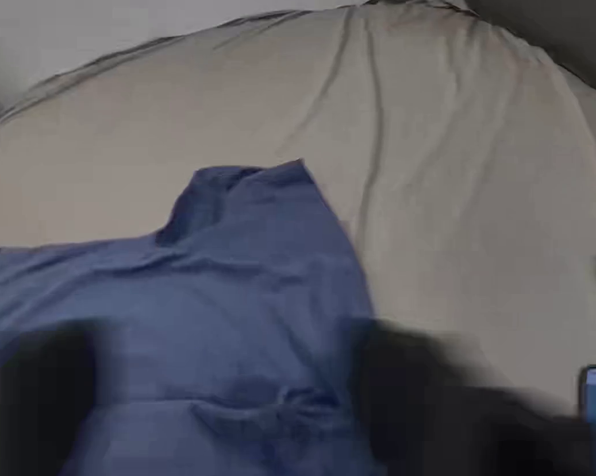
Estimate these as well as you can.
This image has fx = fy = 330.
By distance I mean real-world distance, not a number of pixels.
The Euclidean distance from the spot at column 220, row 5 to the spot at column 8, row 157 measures 0.928 m.
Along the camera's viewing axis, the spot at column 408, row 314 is 0.309 m out.
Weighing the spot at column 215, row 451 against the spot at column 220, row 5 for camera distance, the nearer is the spot at column 215, row 451.
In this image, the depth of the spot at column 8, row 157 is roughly 0.609 m.
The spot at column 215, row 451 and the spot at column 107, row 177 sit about 0.470 m from each other.
